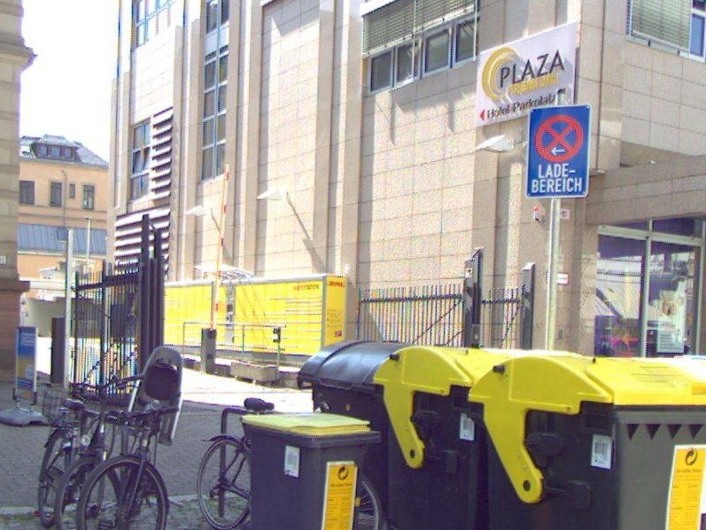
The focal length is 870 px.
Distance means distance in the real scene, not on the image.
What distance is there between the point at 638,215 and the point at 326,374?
1438 cm

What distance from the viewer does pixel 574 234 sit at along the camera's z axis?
17179 millimetres

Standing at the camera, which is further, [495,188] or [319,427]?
[495,188]

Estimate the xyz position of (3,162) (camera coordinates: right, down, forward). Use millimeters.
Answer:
(-7004, -2019, 16979)

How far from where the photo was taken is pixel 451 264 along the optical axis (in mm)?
18414

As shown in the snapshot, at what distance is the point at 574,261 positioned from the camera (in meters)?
17.1

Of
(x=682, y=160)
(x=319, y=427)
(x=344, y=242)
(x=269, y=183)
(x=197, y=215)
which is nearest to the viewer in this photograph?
(x=319, y=427)

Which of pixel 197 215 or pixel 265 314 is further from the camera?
pixel 197 215

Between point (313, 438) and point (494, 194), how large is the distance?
44.0 ft

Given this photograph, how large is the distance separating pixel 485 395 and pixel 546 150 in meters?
2.36

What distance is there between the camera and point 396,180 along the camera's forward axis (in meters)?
20.0

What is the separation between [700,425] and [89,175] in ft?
254

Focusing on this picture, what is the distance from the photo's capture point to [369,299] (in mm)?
20468

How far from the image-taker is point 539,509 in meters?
4.66

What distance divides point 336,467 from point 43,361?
1646cm

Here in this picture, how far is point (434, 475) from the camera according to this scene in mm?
5558

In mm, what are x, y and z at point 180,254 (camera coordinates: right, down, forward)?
(-5555, -349, 27665)

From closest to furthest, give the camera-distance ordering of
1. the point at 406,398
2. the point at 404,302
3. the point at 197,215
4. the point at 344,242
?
the point at 406,398
the point at 404,302
the point at 344,242
the point at 197,215

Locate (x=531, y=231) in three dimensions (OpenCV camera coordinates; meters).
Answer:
(3.18, -0.55, 16.90)

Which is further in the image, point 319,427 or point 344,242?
point 344,242

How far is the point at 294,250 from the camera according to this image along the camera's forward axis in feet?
75.0

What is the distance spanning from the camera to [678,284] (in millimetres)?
19537

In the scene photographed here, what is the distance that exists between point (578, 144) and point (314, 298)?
1448 centimetres
